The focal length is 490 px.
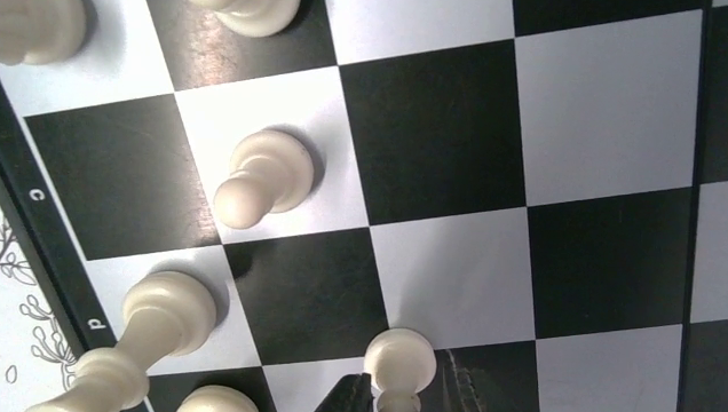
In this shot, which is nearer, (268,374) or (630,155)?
(630,155)

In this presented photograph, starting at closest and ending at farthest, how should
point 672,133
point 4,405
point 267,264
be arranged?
point 672,133 < point 267,264 < point 4,405

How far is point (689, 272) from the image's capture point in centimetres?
9.5

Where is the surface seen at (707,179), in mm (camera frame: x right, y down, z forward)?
(66, -5, 88)

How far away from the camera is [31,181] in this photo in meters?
0.11

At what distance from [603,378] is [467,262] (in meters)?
0.04

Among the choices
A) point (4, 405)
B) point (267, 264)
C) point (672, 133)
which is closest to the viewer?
point (672, 133)

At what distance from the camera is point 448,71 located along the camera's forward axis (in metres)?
0.09

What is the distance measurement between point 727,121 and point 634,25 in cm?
2.5

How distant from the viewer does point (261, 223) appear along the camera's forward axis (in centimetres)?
10.3

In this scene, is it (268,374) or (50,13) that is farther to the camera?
(268,374)

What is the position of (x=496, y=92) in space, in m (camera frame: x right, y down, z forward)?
(0.024, -0.021, 0.088)

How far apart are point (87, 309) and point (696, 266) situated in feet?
0.44

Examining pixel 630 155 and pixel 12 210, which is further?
pixel 12 210

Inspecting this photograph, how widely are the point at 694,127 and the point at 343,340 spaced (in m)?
0.08

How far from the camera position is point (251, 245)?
10.5 cm

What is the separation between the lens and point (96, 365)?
3.43 inches

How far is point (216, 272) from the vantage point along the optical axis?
109mm

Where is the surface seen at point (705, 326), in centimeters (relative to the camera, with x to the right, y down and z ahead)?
(7.4, 2.6, 9.8)

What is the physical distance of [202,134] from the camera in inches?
3.88

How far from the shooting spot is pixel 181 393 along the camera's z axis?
12.3cm

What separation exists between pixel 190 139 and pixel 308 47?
0.03 m

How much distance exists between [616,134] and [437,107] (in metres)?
0.03
